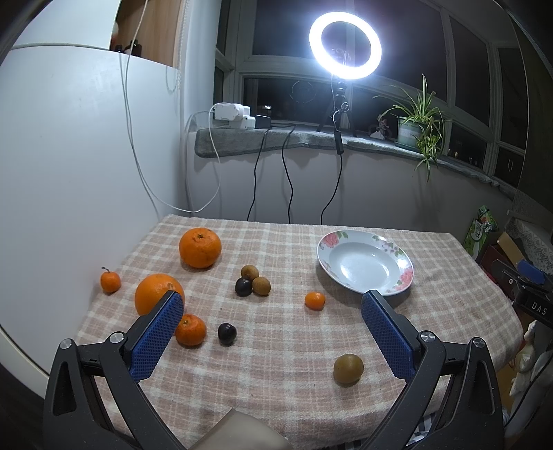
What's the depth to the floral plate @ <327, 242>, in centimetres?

~37.1 cm

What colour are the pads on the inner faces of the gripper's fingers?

The pads are blue.

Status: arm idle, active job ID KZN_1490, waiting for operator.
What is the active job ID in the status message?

KZN_1490

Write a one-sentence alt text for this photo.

An open robot gripper faces a checked tablecloth with scattered fruit and a plate, with a glowing ring light by the window behind.

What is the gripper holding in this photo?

The gripper isn't holding anything; its jaws are open and empty.

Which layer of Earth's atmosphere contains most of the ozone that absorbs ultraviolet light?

The stratosphere

